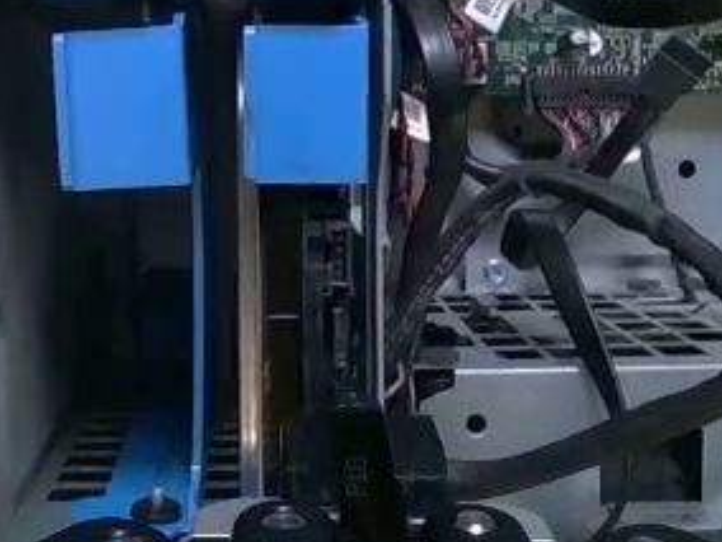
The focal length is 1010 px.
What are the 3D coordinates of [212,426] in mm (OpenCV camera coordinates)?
(-31, 32, 211)

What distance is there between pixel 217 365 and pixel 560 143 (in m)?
0.141

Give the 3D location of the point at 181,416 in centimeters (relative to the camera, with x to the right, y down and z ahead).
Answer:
(-4.6, 3.7, 26.1)

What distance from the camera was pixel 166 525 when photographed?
7.83 inches

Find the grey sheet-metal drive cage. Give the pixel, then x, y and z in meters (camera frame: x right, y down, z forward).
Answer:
(26, 263), at (-0.069, -0.001, 0.203)

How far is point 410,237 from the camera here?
0.215 metres

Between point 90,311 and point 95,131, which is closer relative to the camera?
point 95,131

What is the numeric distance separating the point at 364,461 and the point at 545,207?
0.441ft

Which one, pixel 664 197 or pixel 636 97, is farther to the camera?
pixel 664 197

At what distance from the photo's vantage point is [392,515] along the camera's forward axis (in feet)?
0.462

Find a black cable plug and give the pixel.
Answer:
(380,444)

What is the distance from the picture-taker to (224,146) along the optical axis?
17.5 cm

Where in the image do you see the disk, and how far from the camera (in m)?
[301,103], 0.162 m

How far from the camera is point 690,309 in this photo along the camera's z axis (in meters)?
0.300

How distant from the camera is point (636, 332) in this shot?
27.1 cm

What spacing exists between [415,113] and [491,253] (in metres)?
0.117

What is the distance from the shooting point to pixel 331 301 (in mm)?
174

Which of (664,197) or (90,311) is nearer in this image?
(90,311)

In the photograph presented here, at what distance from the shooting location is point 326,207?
171 mm

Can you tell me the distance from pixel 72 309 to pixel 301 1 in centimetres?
12.6
